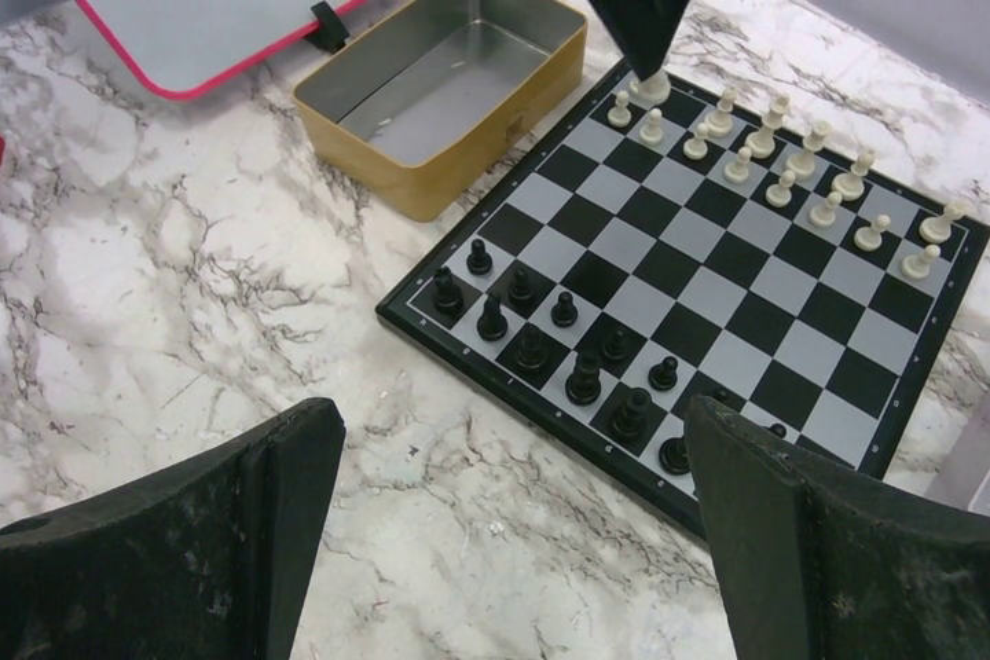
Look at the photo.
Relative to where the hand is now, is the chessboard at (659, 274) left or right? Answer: right
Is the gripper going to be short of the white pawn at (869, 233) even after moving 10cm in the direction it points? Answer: Yes
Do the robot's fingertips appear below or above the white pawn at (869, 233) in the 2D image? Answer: Below
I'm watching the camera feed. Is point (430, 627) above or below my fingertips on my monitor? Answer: Below
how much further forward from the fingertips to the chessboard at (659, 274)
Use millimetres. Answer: 180
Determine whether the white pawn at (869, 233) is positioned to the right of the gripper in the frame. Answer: Yes
